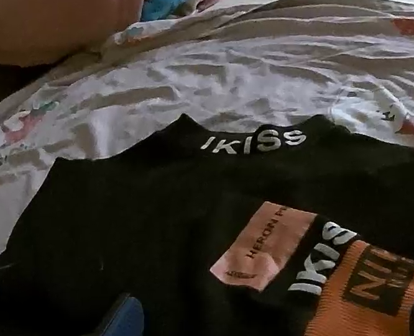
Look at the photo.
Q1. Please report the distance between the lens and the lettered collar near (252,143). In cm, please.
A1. Approximately 32.3 cm.

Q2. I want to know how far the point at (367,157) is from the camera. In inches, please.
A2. It's about 10.9 in away.

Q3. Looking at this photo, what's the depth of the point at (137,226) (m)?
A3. I'd say 0.280 m.

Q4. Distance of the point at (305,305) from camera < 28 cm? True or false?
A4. True.

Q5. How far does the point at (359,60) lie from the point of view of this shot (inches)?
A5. I'd estimate 16.2 in.

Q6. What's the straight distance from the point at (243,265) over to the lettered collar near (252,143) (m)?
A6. Approximately 0.129 m.

